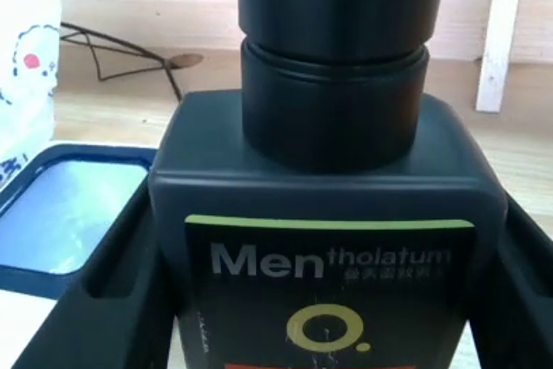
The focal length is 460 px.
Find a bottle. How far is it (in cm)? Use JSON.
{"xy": [329, 197], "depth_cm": 7.7}
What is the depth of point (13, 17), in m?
0.322
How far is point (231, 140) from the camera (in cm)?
8.8
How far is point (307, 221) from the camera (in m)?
0.078
